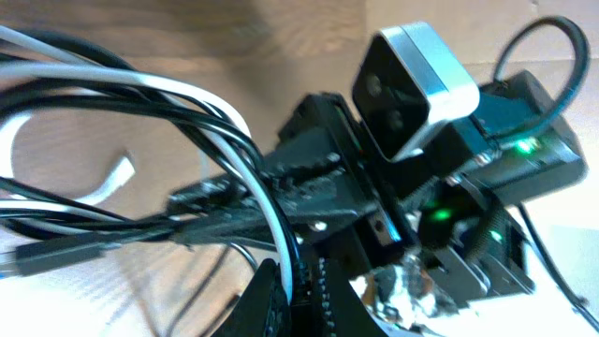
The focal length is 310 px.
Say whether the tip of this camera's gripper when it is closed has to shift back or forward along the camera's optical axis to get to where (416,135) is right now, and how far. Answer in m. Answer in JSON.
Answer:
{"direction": "forward", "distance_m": 0.023}

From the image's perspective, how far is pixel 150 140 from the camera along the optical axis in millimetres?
288

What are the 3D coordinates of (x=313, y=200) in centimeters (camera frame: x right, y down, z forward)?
(0.5, 1.4, 13.4)

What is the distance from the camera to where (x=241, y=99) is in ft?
1.306

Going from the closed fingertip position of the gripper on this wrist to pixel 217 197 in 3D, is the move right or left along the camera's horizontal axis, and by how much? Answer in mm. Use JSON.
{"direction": "left", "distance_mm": 34}

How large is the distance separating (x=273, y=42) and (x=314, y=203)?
0.374 meters

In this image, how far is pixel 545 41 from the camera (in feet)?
2.127

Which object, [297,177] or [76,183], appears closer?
[297,177]

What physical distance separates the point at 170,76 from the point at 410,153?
0.255m

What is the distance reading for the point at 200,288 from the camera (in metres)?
0.375

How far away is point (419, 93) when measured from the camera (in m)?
0.107

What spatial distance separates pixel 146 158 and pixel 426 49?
0.264m

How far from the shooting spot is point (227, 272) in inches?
16.47

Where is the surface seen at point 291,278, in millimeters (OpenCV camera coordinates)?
(-3, 29, 82)

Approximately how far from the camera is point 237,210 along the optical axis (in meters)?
0.125

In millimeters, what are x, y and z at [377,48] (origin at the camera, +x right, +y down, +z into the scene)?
(30, -48, 120)

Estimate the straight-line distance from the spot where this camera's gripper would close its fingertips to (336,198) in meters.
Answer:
0.051

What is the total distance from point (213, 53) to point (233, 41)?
3.9 cm

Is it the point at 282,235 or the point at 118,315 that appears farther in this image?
the point at 118,315

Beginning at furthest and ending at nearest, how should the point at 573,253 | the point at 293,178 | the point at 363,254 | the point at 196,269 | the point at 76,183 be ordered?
1. the point at 573,253
2. the point at 196,269
3. the point at 76,183
4. the point at 363,254
5. the point at 293,178

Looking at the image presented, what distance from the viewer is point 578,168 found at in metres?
0.163

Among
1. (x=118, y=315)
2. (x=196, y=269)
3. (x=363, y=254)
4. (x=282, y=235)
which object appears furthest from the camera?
(x=196, y=269)

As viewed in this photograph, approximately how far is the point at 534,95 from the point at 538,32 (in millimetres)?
671

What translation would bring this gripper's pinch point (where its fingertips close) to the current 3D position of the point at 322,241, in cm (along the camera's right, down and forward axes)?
(1.3, 0.8, 8.0)

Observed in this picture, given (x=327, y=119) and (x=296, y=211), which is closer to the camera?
(x=296, y=211)

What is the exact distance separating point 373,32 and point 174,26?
630mm

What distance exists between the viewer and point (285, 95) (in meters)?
0.494
